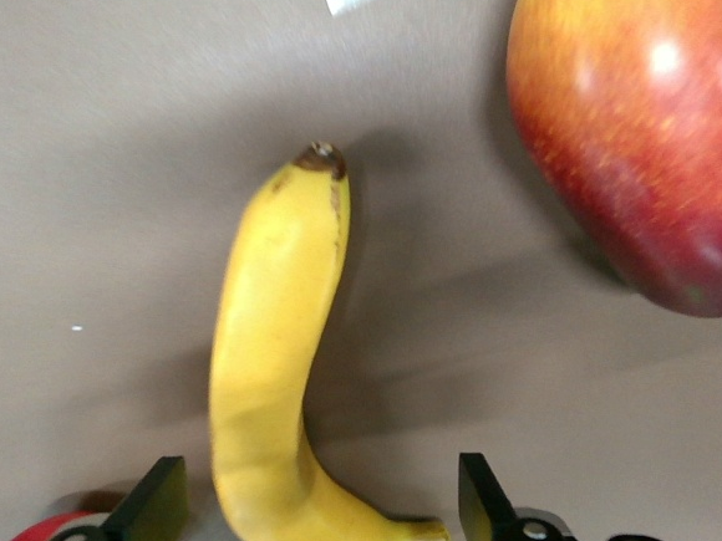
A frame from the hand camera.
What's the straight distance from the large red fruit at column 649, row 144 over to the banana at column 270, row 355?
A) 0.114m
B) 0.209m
A)
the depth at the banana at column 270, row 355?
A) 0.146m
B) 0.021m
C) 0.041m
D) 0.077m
A)
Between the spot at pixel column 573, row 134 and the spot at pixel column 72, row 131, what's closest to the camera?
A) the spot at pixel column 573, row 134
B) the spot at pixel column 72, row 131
A)
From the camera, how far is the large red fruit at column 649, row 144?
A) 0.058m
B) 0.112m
B)
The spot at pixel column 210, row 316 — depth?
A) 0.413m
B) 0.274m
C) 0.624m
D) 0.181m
D)
